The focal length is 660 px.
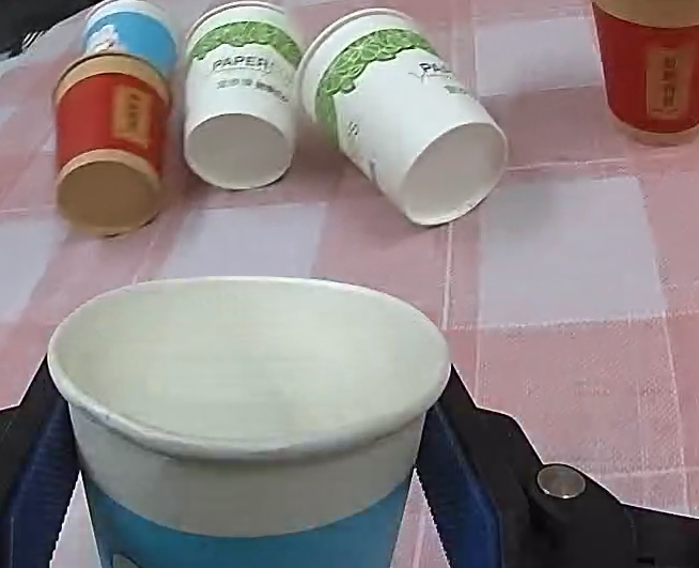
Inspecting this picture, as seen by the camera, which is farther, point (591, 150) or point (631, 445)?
point (591, 150)

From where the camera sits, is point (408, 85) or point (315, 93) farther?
point (315, 93)

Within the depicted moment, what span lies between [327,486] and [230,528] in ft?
0.048

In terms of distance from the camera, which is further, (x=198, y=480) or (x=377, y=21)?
(x=377, y=21)

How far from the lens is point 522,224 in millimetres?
276

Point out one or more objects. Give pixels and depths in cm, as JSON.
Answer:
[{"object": "bench", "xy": [698, 365], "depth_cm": 21.2}, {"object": "upright red cup", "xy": [657, 39], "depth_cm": 23.9}]

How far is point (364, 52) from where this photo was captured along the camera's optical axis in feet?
0.899

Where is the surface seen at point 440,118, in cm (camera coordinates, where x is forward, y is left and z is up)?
(24.9, -3.7, 6.3)

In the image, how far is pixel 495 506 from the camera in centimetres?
8.1

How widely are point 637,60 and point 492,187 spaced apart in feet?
0.286

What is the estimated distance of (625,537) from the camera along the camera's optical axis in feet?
0.242

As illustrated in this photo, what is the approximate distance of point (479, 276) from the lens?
26.5cm

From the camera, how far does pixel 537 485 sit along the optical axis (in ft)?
0.276

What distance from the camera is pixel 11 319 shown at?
309 mm

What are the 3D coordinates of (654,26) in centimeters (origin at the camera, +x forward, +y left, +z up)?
(23.5, -13.0, 9.9)

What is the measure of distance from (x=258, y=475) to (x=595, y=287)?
0.197m

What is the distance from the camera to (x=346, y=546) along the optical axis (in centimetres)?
9.5

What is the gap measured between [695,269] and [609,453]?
8.6cm
